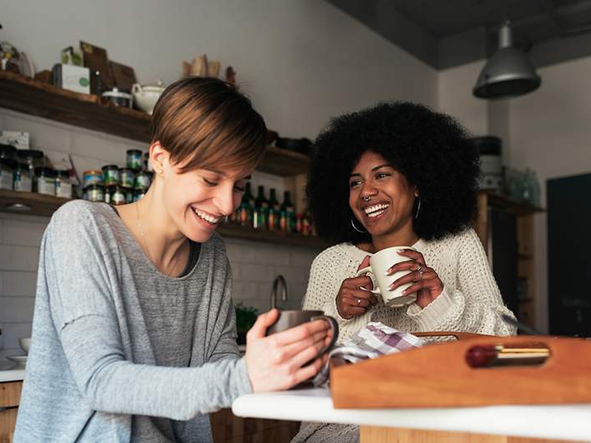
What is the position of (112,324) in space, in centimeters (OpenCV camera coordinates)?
(-29, 16, 102)

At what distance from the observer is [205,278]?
55.0 inches

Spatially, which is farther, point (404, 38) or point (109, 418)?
point (404, 38)

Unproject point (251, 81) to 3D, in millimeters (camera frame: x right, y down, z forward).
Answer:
(-284, -893, 4112)

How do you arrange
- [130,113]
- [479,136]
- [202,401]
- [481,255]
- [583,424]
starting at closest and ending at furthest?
[583,424], [202,401], [481,255], [130,113], [479,136]

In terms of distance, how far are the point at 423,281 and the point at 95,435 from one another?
0.92 m

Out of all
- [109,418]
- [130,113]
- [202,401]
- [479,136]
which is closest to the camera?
[202,401]

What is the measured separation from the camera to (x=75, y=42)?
305 cm

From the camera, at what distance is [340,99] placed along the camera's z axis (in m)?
4.98

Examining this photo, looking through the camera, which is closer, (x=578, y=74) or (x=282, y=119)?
(x=282, y=119)

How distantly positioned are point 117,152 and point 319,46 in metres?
2.14

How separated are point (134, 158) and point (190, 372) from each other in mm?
2287

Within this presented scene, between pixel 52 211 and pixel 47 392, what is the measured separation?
1.76 metres

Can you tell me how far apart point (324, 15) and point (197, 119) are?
396cm

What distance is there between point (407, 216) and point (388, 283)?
59cm

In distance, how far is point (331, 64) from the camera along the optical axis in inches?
193

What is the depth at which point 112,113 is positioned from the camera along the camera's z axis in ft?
9.41

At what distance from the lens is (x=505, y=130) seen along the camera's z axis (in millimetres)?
6292

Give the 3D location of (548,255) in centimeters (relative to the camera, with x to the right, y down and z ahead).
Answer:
(235, 31, 606)

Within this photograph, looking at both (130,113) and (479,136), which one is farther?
(479,136)

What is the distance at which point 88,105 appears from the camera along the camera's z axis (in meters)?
2.75

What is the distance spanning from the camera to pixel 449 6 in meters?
5.57

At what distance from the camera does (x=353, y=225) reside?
2.31m
